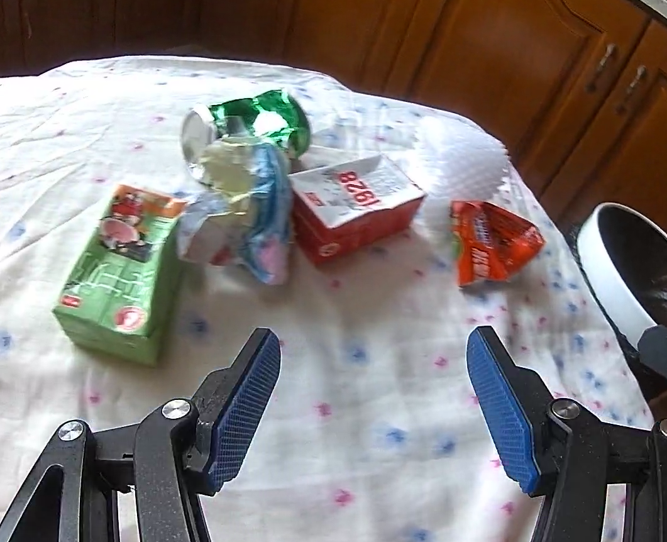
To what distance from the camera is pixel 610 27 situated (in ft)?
1.427

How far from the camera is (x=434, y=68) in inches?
28.41

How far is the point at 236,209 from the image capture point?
0.165 meters

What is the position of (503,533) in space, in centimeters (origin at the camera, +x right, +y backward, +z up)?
(7.1, -13.2, -12.0)

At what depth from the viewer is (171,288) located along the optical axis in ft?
0.578

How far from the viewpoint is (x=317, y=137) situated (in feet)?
0.947

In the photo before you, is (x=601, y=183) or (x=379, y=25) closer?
(x=601, y=183)

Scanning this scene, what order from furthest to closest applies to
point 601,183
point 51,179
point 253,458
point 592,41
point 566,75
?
point 601,183
point 566,75
point 592,41
point 51,179
point 253,458

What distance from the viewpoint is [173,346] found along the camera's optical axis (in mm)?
166

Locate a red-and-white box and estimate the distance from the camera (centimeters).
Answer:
[358,212], 20.9 centimeters

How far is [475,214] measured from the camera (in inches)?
8.56

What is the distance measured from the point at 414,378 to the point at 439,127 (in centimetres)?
15.4

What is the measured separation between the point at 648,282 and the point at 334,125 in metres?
0.394

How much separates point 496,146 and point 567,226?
60.6cm

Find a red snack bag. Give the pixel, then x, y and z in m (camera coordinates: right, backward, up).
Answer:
(490, 241), at (0.093, -0.217, 0.017)

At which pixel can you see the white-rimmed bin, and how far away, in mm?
[622,282], 233 mm

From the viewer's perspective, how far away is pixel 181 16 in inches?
42.98

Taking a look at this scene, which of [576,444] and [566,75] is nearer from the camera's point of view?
[576,444]

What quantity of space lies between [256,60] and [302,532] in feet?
4.056

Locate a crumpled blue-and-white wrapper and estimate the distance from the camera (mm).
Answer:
(257, 212), 168 mm

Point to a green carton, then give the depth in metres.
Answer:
(115,275), 0.151 metres

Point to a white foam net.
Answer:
(458, 159)

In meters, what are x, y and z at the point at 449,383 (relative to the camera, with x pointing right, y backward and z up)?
(0.058, -0.187, -0.059)
